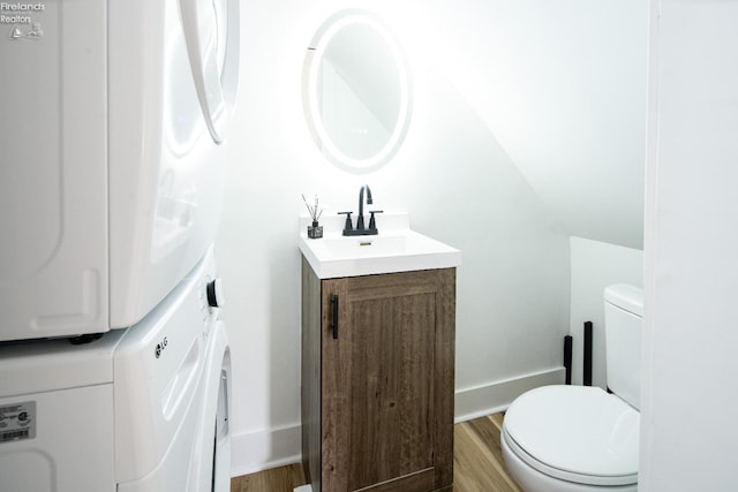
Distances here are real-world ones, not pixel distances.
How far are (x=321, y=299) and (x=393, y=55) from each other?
1206 millimetres

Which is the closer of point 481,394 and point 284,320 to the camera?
point 284,320

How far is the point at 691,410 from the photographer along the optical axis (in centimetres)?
51

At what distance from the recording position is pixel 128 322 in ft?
1.30

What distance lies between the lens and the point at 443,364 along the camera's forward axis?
1472 millimetres

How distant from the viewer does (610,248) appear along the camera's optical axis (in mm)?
1973

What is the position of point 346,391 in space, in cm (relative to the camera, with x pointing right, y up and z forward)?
(-8, -50, 133)

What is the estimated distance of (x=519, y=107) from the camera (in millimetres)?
1668

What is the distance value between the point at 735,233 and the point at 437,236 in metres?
1.51

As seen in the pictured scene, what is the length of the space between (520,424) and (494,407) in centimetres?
93

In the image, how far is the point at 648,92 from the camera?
1.81 feet

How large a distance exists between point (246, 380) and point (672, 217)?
1.63 meters

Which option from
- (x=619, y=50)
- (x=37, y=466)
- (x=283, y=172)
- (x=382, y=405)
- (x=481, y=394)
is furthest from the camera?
(x=481, y=394)

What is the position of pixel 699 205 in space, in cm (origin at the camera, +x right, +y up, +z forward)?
(42, 5, 49)

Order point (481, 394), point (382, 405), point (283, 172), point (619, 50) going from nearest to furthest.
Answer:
point (619, 50), point (382, 405), point (283, 172), point (481, 394)

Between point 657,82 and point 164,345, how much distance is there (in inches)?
29.1

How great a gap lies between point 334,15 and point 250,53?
16.2 inches

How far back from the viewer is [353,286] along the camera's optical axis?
51.3 inches

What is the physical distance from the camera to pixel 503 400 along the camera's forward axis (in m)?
2.18

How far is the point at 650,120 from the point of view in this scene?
0.55 meters

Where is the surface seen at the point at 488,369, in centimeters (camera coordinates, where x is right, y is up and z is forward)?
(66, -69, 214)

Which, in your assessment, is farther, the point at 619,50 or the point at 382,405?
the point at 382,405

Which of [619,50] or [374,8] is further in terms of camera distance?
[374,8]
